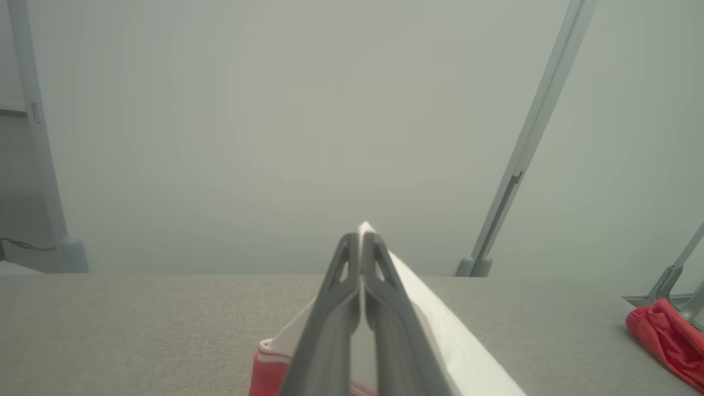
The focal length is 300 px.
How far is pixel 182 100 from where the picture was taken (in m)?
0.552

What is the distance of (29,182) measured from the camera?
1.825 feet

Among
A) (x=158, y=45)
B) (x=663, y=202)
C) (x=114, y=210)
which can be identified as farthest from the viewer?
(x=663, y=202)

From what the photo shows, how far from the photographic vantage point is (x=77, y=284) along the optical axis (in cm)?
33.9

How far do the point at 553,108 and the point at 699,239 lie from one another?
98.8 cm

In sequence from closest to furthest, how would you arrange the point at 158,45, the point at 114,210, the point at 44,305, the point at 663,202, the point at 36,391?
the point at 36,391 → the point at 44,305 → the point at 158,45 → the point at 114,210 → the point at 663,202

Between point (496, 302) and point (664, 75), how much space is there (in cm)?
79.9

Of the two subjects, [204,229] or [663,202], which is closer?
[204,229]

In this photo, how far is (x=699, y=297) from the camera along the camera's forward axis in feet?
3.223

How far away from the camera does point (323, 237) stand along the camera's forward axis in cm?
72.1

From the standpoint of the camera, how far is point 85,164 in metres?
0.561

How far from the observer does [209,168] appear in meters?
0.607

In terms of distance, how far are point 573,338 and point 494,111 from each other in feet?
1.601

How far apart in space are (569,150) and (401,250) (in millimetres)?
506

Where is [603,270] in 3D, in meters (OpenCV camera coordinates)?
(0.888, 0.254, 0.995)

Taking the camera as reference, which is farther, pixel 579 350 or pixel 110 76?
pixel 110 76

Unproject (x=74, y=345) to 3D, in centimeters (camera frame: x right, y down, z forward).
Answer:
(-24.8, 13.1, 25.9)

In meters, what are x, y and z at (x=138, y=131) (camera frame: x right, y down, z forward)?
(-0.383, -0.118, 0.557)

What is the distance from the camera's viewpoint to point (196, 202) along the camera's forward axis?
2.060ft

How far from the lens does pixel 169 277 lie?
37.6 centimetres

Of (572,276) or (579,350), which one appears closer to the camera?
(579,350)

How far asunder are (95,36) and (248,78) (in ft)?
0.771

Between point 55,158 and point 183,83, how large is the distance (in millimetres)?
272
